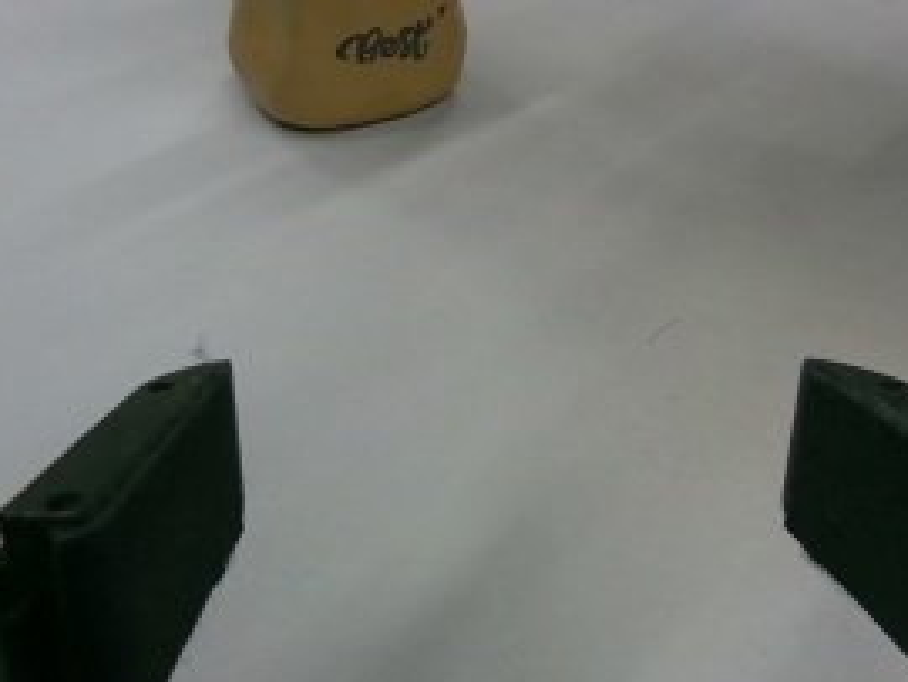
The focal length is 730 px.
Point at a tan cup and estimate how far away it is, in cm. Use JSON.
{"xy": [344, 21], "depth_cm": 22.5}
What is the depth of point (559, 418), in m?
0.187
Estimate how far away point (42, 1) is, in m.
0.303
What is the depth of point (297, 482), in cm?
16.9
